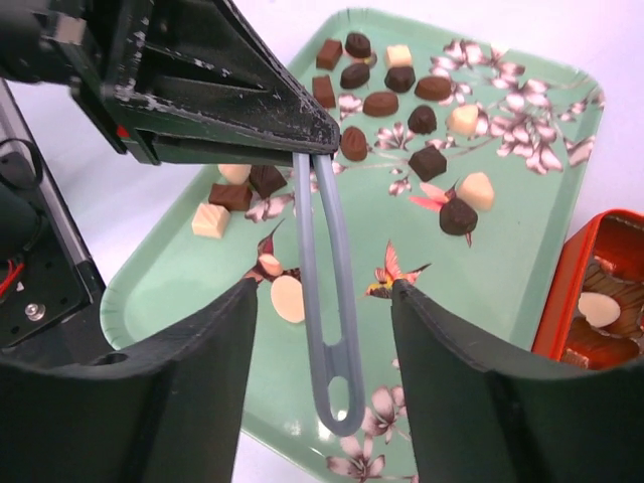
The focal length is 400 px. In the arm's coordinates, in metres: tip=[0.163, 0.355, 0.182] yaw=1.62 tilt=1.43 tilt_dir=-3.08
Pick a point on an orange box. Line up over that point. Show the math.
Orange box: at (602, 259)
Spot straight below the gripper: (339, 379)
Offset right in the picture ≈ 0.210 m
Offset up in the picture ≈ 0.085 m
Picture right, in the arm's axes = (cos(yaw), sin(yaw)) = (cos(1.62), sin(1.62)) = (-0.049, 0.999)
Picture up, in the arm's axes = (-sin(yaw), cos(yaw)) = (-0.999, -0.049)
Move = offset right × picture right + offset up × picture up = 0.210 × (-0.049, 0.999) + 0.085 × (-0.999, -0.049) = (-0.095, 0.206) m
New position = tip + move = (0.163, 0.355) + (-0.095, 0.206) = (0.068, 0.561) m
Distance to move = √((-0.095)² + 0.206²) = 0.227 m
Lined up to begin with (within 0.02 m)? 0.227 ≥ 0.02, so no
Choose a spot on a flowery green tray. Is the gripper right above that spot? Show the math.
Flowery green tray: at (541, 106)
Spot straight below the gripper: (339, 379)
Offset right in the picture ≈ 0.213 m
Offset up in the picture ≈ 0.263 m
Picture right, in the arm's axes = (cos(yaw), sin(yaw)) = (cos(1.62), sin(1.62)) = (-0.049, 0.999)
Picture up, in the arm's axes = (-sin(yaw), cos(yaw)) = (-0.999, -0.049)
Move = offset right × picture right + offset up × picture up = 0.213 × (-0.049, 0.999) + 0.263 × (-0.999, -0.049) = (-0.273, 0.200) m
New position = tip + move = (0.163, 0.355) + (-0.273, 0.200) = (-0.110, 0.555) m
Distance to move = √((-0.273)² + 0.200²) = 0.338 m
Lined up (within 0.02 m)? 0.338 ≥ 0.02, so no
